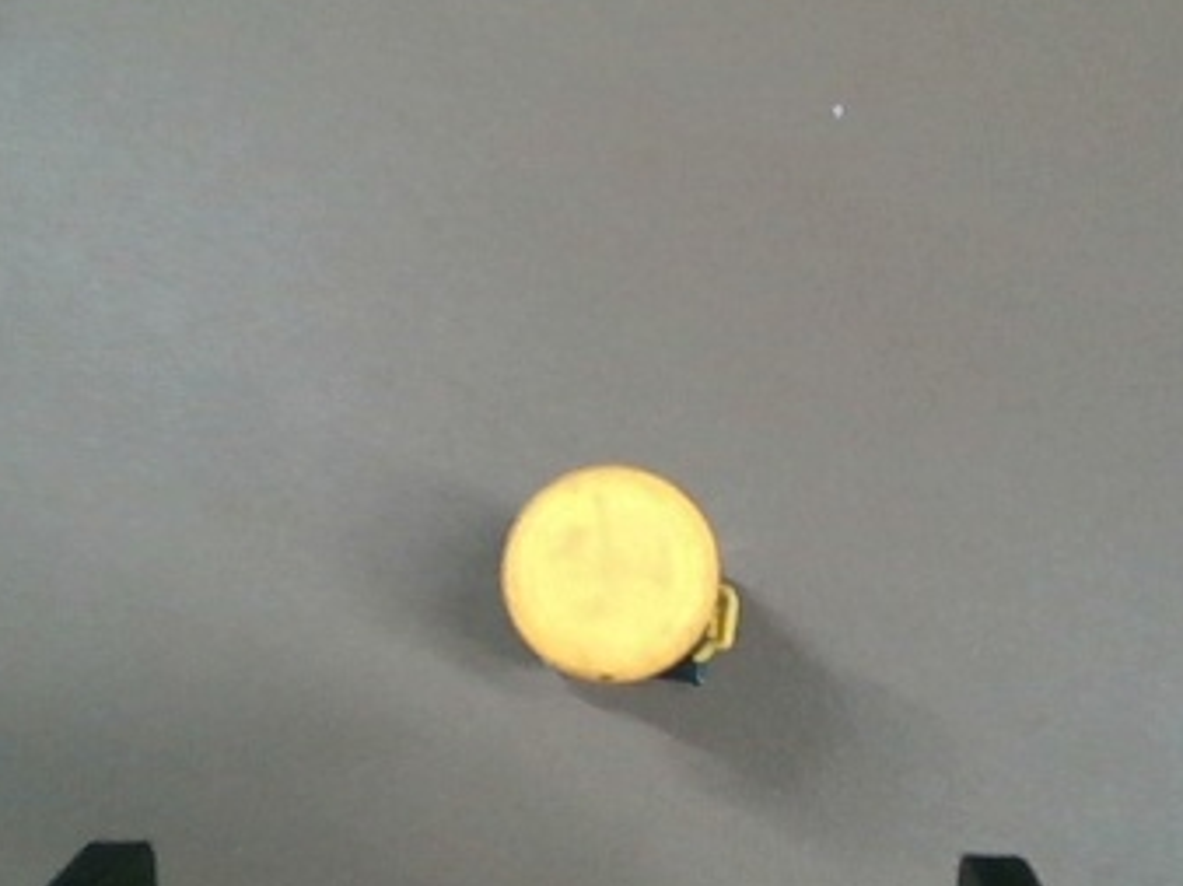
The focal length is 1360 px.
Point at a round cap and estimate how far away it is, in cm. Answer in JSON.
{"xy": [614, 558], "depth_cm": 21.8}
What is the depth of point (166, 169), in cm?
34.0
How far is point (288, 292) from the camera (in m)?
0.330
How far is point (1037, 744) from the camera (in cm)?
29.4
